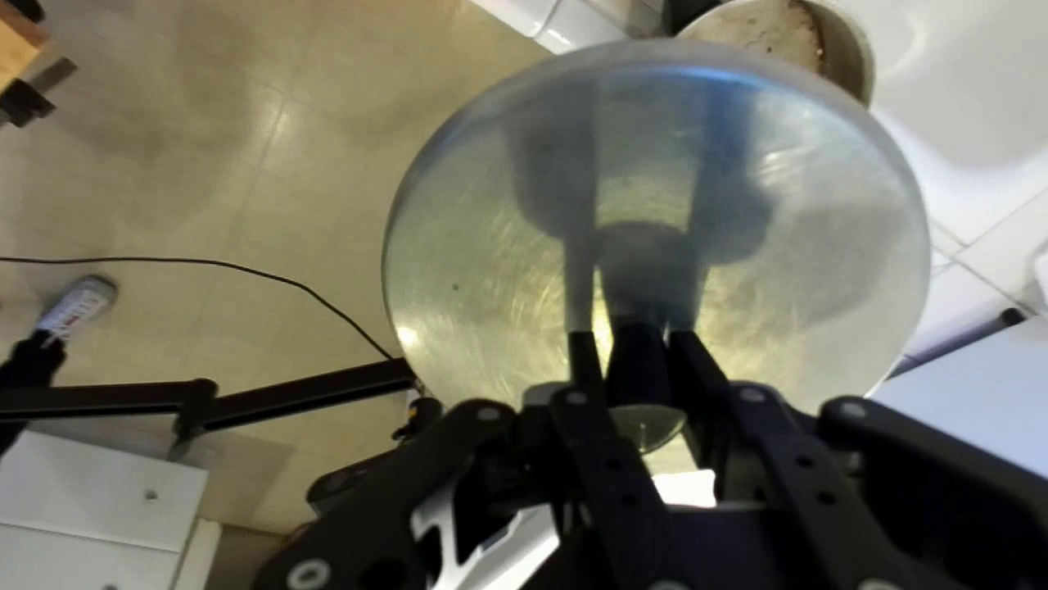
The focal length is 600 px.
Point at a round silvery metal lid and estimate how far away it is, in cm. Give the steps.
Pixel: (664, 185)
Opposite edges: (390, 219), (926, 228)
Span in pixels = √((926 - 390)² + (228 - 219)²) = 536 px
Actual span ≈ 13.1 cm
Distance = focal length × actual span / span in pixels = 600 × 13.1 / 536 = 14.7 cm
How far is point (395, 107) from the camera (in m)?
1.361
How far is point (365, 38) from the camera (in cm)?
125.6
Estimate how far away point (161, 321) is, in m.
1.723
